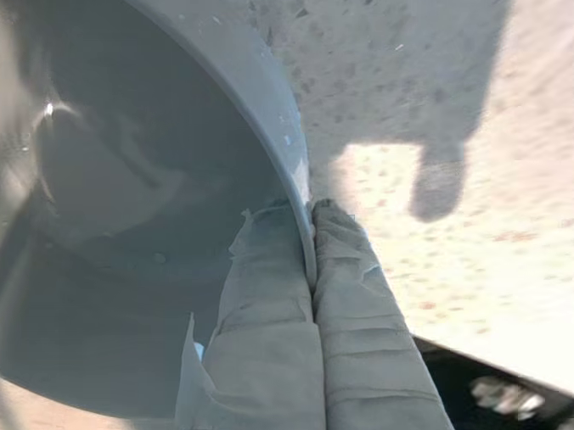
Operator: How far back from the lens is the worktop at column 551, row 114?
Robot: Approx. 17.4 centimetres.
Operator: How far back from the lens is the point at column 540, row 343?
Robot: Approx. 22.0 centimetres.
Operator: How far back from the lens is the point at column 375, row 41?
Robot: Approx. 16.2 centimetres.
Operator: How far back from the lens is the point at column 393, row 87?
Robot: Approx. 16.8 centimetres.
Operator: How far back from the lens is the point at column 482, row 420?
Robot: Approx. 27.8 centimetres.
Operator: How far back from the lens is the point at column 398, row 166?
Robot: Approx. 18.2 centimetres.
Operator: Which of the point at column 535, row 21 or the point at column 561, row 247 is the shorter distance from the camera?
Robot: The point at column 535, row 21.
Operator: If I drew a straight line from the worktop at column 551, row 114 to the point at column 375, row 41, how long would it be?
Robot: Approx. 6.0 centimetres.
